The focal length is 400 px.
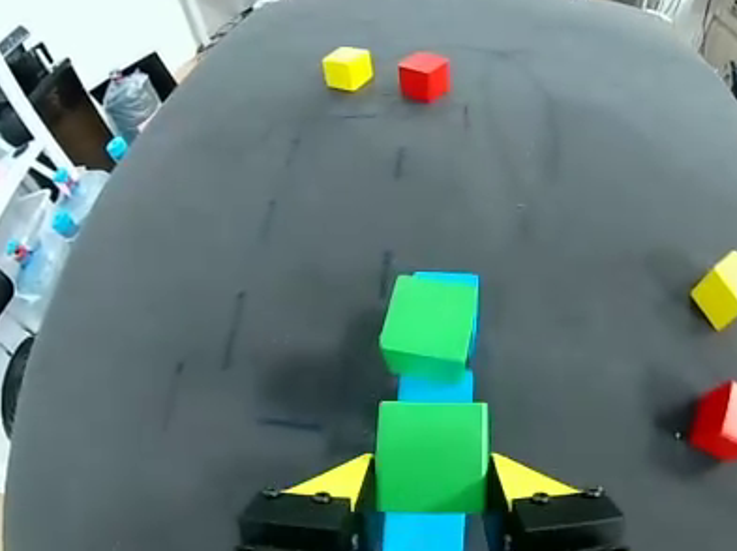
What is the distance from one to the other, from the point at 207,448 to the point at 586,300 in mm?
221

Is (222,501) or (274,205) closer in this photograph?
(222,501)

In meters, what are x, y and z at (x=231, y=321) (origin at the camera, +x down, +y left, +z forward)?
(0.025, 0.081, 0.222)

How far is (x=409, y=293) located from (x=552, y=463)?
105 mm

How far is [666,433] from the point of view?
144 mm

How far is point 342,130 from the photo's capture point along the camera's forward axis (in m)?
0.298

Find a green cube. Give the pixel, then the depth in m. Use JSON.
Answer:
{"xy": [430, 448], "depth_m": 0.098}

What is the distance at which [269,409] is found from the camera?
0.190 meters

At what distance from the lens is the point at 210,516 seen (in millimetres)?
164

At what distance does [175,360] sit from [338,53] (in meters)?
0.279

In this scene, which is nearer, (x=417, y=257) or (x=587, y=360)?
(x=587, y=360)

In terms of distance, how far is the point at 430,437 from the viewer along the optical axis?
9.9cm

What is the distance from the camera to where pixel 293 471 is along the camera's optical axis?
0.172 m

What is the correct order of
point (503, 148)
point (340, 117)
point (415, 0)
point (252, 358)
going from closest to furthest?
point (252, 358) < point (503, 148) < point (340, 117) < point (415, 0)

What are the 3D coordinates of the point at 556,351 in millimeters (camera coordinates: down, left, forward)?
(38, -94, 180)

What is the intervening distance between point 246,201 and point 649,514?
31.2 centimetres

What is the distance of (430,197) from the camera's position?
24.6 cm

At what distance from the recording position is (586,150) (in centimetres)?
25.2
